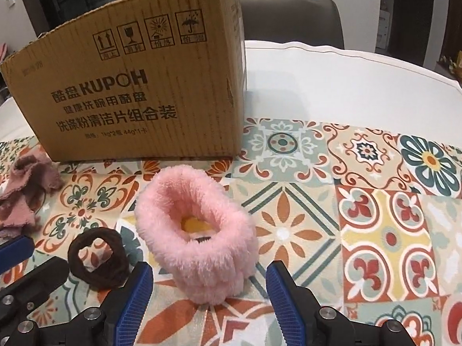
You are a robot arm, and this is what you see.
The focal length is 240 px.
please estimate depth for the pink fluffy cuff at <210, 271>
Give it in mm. ~115 millimetres
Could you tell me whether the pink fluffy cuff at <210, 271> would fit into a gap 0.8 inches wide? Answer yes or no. no
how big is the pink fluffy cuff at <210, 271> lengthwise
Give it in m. ~0.082 metres
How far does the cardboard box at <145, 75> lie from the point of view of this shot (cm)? ~15.5 centimetres
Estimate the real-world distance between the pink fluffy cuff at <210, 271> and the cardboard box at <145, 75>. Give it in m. ~0.140 metres
